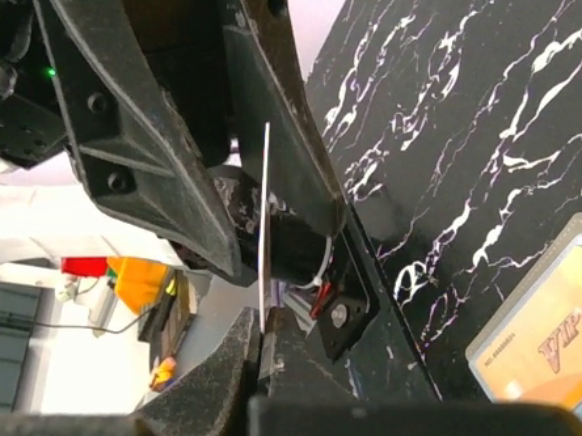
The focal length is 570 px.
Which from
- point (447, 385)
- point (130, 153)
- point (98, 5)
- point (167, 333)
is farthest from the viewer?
point (167, 333)

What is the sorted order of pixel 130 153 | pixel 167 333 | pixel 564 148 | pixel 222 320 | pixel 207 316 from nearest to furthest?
pixel 130 153 → pixel 564 148 → pixel 222 320 → pixel 207 316 → pixel 167 333

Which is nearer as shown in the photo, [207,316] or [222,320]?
[222,320]

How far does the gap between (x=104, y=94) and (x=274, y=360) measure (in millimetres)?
125

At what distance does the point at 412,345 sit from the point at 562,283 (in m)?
0.137

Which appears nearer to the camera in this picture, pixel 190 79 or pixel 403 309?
pixel 190 79

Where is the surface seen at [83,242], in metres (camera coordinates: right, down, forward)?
(-0.171, 0.021, 0.468)

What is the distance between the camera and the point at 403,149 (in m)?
0.460

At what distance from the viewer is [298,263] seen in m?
0.481

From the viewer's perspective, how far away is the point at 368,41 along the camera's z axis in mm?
569

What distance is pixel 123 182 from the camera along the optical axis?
0.209m

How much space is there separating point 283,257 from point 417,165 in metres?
0.132

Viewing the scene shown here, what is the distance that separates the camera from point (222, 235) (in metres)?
0.163

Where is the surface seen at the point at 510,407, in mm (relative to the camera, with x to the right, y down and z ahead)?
(13, 11, 33)

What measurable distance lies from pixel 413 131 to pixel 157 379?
0.638m

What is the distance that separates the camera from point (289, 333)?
11.9cm

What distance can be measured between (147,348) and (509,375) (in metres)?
0.946

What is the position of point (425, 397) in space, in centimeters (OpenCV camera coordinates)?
(8.6, 11.5, 35.5)

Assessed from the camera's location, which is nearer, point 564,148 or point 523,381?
point 523,381

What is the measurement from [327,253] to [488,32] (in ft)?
0.700

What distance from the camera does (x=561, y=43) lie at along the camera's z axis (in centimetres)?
33.2

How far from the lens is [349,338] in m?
0.446

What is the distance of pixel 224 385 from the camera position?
88mm
